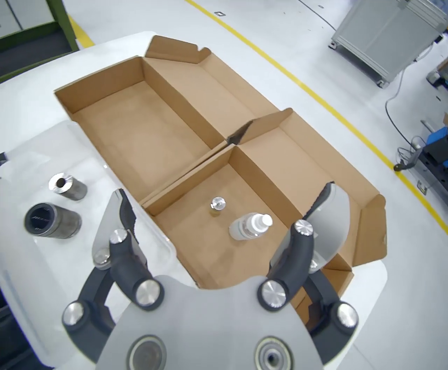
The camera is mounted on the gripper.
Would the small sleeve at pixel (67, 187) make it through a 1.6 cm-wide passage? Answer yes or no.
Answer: No.
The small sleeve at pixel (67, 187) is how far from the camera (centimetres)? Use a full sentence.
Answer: In this image, the depth of the small sleeve at pixel (67, 187) is roughly 28.0 cm.
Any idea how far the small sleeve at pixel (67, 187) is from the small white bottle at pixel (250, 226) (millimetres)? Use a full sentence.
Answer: Taking depth into account, the small sleeve at pixel (67, 187) and the small white bottle at pixel (250, 226) are 312 mm apart.
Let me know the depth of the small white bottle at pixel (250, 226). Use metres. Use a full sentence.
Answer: The small white bottle at pixel (250, 226) lies at roughly 0.241 m from the camera.
